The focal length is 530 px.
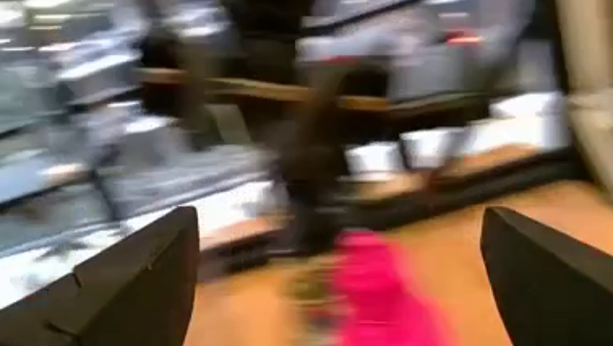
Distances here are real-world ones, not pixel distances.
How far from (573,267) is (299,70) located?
323 millimetres

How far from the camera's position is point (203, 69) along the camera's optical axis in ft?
1.21

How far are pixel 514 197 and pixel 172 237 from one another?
729mm

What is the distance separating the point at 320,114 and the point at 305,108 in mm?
11

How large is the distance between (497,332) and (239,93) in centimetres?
34.4

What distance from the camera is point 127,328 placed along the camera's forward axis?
0.07 m

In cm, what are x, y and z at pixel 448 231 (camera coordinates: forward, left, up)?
(72.2, -19.1, -7.8)

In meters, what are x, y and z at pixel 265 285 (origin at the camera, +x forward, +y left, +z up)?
(0.730, 0.057, -0.152)

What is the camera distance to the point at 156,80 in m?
0.37

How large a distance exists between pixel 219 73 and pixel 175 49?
36 millimetres

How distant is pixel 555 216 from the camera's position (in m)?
0.67

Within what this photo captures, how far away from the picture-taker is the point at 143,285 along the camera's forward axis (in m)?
0.08

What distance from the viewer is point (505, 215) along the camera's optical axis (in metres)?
0.10

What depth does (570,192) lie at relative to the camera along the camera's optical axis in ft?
2.36

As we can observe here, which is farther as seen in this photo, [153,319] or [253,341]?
[253,341]

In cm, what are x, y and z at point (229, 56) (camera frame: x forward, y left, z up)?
(36.5, 5.5, 8.3)

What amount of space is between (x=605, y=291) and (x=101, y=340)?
0.07 m

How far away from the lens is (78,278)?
0.07m

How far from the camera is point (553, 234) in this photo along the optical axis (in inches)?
3.57

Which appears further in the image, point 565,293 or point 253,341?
point 253,341
